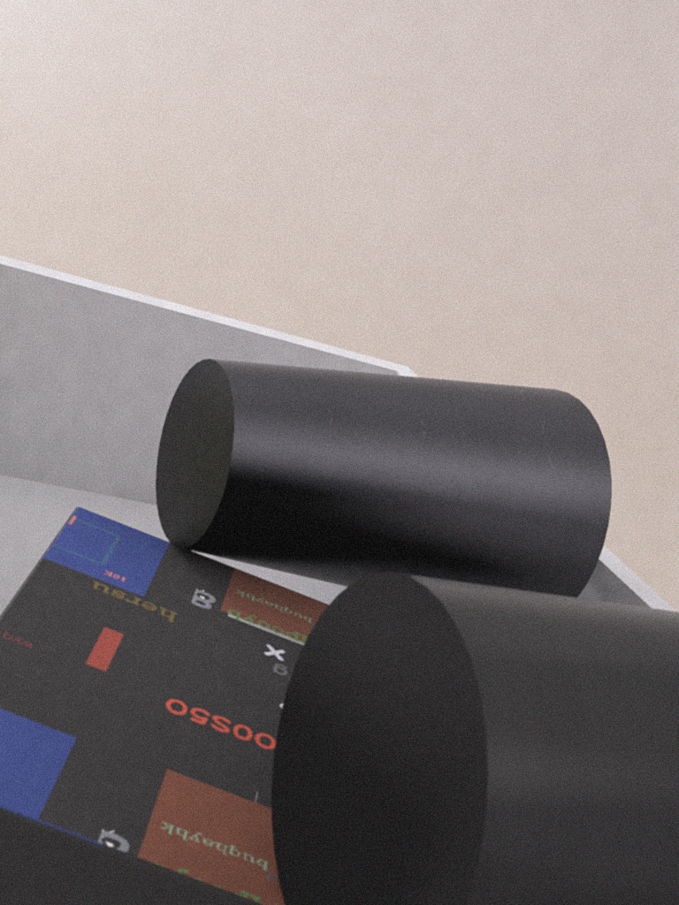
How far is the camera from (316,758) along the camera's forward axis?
0.793 ft

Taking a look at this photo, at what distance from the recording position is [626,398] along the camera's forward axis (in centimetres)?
84.2

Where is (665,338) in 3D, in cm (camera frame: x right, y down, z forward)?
(18.8, -6.6, 83.0)

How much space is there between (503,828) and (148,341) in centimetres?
31.7

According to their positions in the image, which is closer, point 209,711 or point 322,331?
point 209,711

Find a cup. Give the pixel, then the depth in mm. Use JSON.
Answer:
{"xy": [384, 476], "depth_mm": 356}

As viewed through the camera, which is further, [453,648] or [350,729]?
[350,729]

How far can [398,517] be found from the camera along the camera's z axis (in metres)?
0.36

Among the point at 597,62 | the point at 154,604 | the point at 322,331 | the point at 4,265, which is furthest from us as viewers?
the point at 322,331

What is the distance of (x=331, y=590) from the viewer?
1.671 ft

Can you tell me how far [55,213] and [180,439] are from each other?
0.54m

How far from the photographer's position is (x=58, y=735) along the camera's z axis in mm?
265

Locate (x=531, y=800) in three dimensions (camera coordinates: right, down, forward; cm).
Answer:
(2.7, 4.9, 20.2)

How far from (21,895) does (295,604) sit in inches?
5.12

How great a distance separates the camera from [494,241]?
2.728 ft

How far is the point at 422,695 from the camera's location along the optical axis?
21.7 cm

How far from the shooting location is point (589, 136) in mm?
809

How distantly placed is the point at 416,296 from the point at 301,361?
0.34 meters
